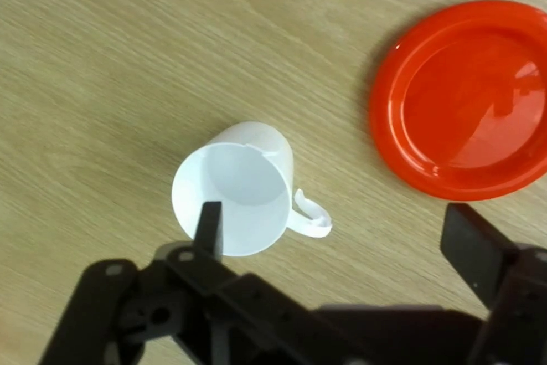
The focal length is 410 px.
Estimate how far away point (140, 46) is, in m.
0.304
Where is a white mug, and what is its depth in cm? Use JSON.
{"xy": [236, 173], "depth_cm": 31.8}
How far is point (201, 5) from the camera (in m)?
0.288
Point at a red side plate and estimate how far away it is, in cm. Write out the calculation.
Pixel: (479, 95)
Edges: (429, 17), (530, 182)
Span in the image = √((530 - 429)² + (182 - 17)²) = 193 px
Actual span ≈ 13.3 cm
Distance = focal length × actual span / span in the image = 410 × 13.3 / 193 = 28.3 cm
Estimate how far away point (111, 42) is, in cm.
30.6
